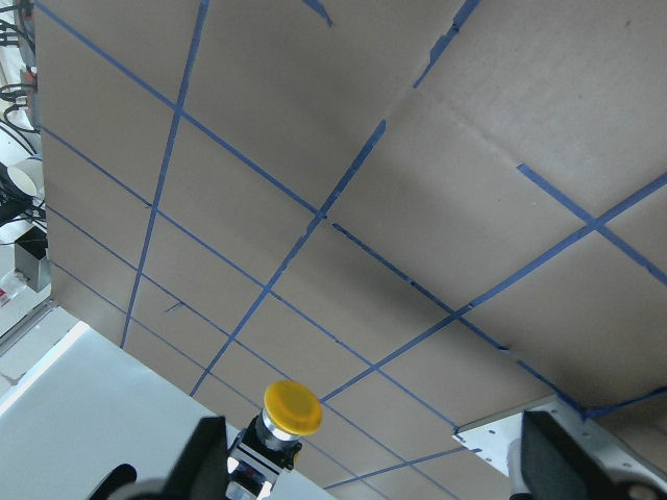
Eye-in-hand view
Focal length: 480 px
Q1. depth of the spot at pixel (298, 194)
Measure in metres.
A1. around 0.666m

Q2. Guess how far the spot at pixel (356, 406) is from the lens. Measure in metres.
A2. around 1.007m

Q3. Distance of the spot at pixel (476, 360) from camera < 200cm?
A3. yes

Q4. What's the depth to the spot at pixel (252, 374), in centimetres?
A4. around 111.9cm

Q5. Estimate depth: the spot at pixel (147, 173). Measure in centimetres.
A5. around 78.1cm

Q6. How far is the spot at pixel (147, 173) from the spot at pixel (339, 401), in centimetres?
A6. around 59.6cm

